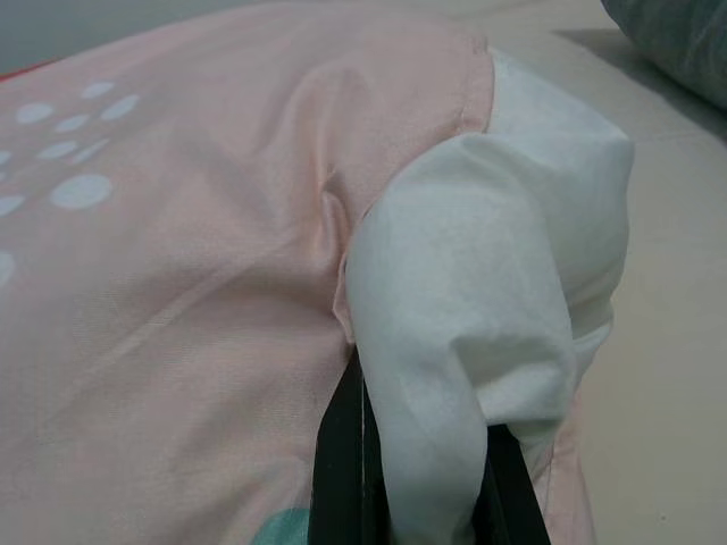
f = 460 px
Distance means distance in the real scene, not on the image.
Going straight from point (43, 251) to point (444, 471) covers 9.6 cm.
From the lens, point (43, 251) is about 10.1 cm away.
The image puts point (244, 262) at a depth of 9.7 cm.
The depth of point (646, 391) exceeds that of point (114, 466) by 9.9 cm.
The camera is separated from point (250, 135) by 12.1 cm.
